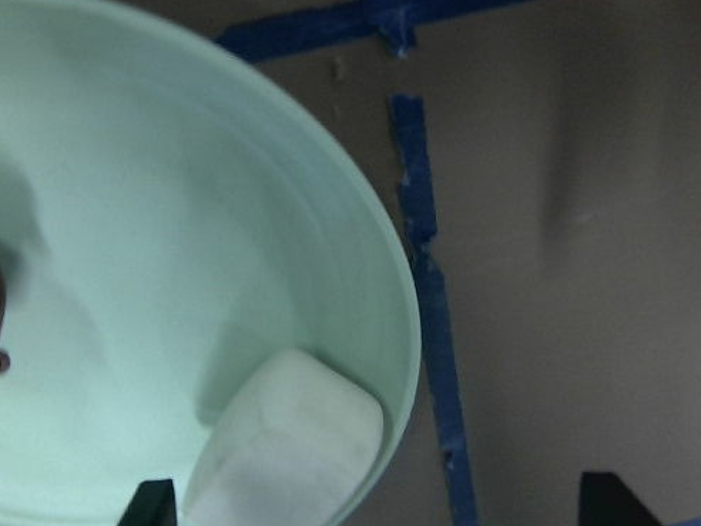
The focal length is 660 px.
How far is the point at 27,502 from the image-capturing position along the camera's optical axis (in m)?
0.218

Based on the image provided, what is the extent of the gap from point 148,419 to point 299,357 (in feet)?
0.201

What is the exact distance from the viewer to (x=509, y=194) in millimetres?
195

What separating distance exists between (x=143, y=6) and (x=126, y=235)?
2.35 inches

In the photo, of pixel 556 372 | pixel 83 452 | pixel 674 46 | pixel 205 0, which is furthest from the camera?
pixel 556 372

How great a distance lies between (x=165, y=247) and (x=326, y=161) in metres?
0.055

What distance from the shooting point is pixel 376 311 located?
18.6cm

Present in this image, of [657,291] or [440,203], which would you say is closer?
[440,203]

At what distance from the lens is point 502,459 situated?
0.252 metres

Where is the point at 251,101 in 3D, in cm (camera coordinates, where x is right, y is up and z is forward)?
(-2.2, 3.7, 14.9)

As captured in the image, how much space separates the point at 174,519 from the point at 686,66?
0.572ft

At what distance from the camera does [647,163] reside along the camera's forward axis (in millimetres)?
196

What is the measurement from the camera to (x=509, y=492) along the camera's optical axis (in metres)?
0.262

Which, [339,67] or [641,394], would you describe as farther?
[641,394]

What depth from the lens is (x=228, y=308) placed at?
19.4cm

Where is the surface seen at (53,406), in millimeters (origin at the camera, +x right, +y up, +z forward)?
(-93, -45, 203)

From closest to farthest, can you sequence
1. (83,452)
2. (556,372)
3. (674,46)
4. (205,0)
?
(205,0)
(674,46)
(83,452)
(556,372)

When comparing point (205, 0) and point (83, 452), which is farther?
point (83, 452)

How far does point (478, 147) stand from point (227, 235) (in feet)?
0.243

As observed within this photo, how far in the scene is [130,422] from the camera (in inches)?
8.26

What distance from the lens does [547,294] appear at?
0.215 metres

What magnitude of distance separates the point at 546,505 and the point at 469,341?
9.5cm

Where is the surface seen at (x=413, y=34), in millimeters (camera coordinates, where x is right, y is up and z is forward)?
(16, 58, 167)
